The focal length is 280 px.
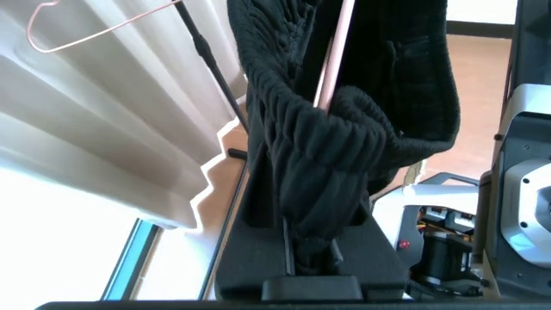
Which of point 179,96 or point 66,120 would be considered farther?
point 179,96

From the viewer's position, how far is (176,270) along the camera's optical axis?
1335 mm

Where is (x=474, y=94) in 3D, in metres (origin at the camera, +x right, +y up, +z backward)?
(0.975, 0.297, -1.340)

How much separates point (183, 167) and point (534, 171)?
3.575ft

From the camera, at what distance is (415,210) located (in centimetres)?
96.3

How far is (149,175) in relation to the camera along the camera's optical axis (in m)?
1.01

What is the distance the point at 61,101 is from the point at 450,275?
1.22 meters

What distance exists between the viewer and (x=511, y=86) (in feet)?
1.42

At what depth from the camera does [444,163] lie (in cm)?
123.8

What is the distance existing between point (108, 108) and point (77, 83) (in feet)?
0.37

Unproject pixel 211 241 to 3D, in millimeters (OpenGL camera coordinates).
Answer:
(-304, -420, -1358)

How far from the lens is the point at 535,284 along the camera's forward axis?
341mm

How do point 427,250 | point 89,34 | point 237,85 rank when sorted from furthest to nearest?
point 237,85, point 427,250, point 89,34

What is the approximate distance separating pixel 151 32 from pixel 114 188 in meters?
0.49

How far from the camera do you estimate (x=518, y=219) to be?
364mm

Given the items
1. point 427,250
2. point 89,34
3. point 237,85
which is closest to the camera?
point 89,34

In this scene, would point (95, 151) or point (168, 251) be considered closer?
point (95, 151)

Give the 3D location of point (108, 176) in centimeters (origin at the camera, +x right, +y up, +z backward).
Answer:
(-50.3, -6.5, -84.1)

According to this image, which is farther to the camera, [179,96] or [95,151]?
[179,96]

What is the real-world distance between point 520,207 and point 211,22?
1.03 m

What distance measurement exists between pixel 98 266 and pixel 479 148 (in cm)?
173.7

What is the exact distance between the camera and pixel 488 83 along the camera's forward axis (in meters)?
1.34

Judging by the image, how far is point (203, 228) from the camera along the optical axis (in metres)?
1.39
